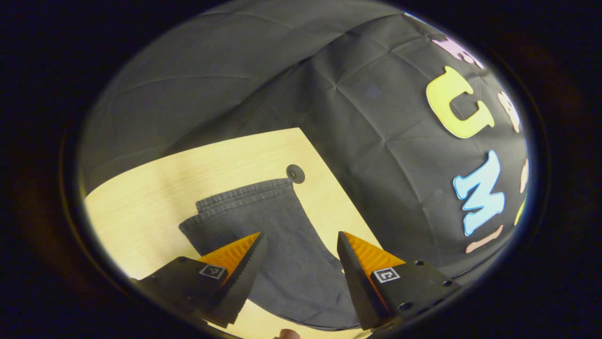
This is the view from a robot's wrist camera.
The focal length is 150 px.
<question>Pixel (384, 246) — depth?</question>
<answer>About 0.609 m from the camera.</answer>
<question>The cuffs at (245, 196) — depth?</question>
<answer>About 0.268 m from the camera.</answer>
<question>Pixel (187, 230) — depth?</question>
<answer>About 0.168 m from the camera.</answer>
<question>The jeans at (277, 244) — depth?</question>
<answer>About 0.248 m from the camera.</answer>
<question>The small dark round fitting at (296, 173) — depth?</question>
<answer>About 0.378 m from the camera.</answer>
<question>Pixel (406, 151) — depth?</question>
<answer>About 0.471 m from the camera.</answer>
